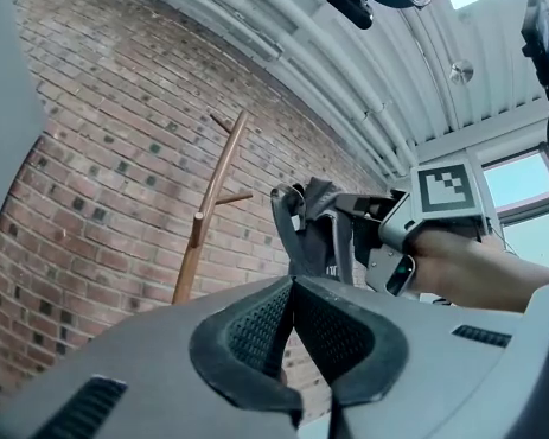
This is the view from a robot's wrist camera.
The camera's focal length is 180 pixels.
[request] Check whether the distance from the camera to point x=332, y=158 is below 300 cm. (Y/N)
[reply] Y
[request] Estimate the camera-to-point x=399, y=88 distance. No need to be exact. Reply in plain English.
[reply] From the viewpoint of this photo, point x=399, y=88 is 116 cm away.
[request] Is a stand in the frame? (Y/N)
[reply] Y
